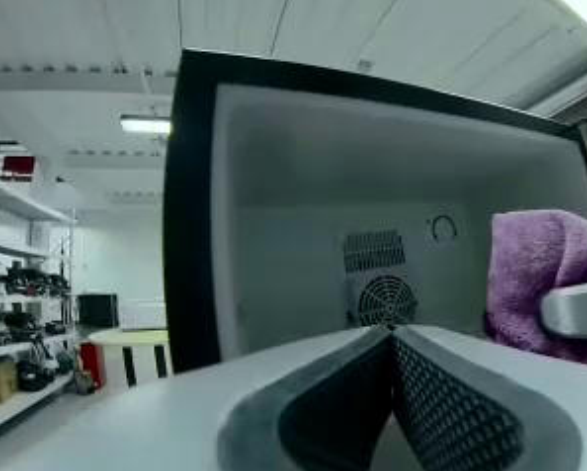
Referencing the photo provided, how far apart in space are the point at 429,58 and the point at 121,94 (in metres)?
2.731

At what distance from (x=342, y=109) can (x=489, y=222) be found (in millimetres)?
331

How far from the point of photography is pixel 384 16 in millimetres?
1732

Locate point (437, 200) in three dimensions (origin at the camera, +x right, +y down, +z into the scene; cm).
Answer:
(20.8, -4.7, 39.8)

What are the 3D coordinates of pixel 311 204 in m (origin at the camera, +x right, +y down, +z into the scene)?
(0.020, -0.036, 0.362)

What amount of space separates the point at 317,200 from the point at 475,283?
277mm

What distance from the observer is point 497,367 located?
68 millimetres

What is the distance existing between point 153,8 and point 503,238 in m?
2.427

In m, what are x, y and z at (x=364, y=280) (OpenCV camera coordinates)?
(0.085, 0.057, 0.365)

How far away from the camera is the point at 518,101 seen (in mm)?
2678

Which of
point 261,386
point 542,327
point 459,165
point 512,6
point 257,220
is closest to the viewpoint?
point 261,386

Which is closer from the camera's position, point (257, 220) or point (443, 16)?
point (257, 220)

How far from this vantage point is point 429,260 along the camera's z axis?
392 mm

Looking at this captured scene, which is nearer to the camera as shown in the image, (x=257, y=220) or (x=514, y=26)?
(x=257, y=220)

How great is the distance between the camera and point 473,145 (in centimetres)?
21.9

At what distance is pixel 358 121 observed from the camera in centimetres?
17.7

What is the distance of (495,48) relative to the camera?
1.865 m

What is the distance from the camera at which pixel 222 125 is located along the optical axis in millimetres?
148

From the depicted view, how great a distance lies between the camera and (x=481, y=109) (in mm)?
191

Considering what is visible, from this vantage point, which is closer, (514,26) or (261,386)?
(261,386)

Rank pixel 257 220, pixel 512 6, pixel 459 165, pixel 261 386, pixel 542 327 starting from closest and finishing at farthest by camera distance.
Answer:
pixel 261 386
pixel 542 327
pixel 459 165
pixel 257 220
pixel 512 6

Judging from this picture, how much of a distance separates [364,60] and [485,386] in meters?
2.747

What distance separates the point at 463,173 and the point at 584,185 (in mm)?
147
